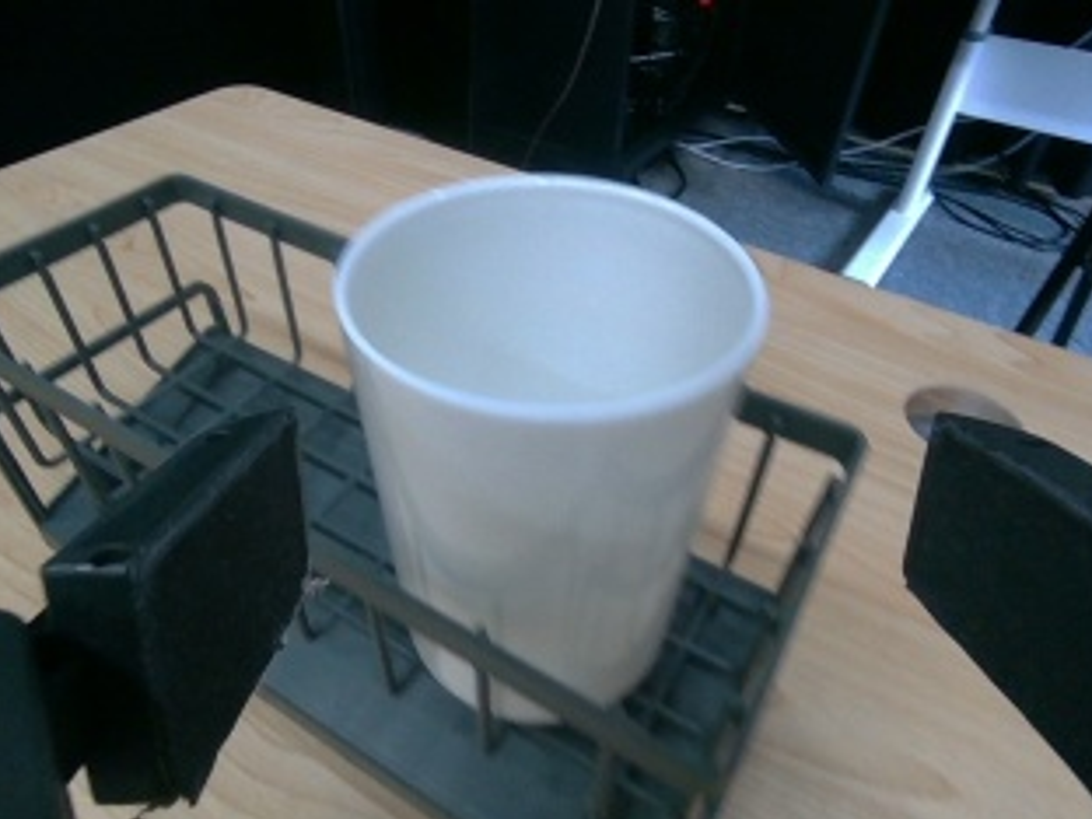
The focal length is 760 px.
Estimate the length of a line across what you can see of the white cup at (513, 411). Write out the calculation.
Actual size ≈ 6.3 cm
Edge pixels: (352, 357), (707, 476)
Apparent size = sqrt((707 - 352)^2 + (476 - 357)^2) = 374 px
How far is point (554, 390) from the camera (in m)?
0.18
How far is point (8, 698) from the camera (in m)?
0.05
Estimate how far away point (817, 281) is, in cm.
40.7
